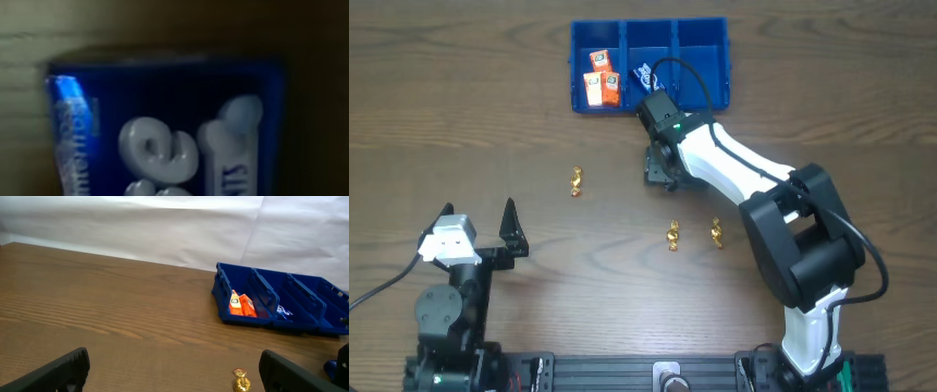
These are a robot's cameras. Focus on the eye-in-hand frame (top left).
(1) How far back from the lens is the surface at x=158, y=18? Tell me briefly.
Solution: 3.2 in.
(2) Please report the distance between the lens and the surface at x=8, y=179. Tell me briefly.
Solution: It's roughly 3.5 in from the lens.
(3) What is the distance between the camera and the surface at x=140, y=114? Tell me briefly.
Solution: It's roughly 2.5 in from the lens.
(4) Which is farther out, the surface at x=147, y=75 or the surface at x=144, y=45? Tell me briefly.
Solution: The surface at x=144, y=45, I'd say.
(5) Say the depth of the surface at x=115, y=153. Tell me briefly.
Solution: Somewhere near 2.5 in.
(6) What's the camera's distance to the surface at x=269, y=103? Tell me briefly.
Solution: Maybe 2.5 in.
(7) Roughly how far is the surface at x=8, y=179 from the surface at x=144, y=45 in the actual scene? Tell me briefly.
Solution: Estimated: 1.6 in.
